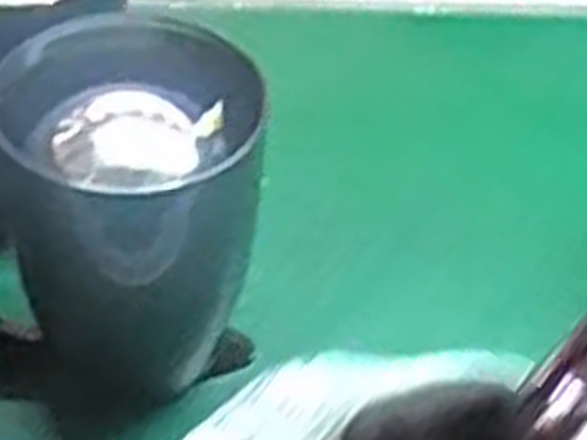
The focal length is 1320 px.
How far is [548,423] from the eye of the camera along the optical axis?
0.908ft

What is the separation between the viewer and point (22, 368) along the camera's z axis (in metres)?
0.747

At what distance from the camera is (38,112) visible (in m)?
0.643

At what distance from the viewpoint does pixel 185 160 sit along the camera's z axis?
2.137 ft

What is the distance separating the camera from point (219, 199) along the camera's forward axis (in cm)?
66.0

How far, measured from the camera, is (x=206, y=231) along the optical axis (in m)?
0.668

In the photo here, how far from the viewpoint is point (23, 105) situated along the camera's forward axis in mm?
639

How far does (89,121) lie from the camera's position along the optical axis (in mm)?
641

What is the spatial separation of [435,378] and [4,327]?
46.7cm

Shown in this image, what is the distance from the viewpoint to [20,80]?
0.638m

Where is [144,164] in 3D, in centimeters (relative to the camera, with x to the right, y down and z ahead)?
(-7.2, -2.7, 64.2)

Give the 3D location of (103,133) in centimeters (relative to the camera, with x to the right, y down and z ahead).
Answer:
(-9.2, -4.2, 64.0)

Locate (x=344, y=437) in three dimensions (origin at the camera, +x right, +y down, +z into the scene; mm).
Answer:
(11, 47, 288)
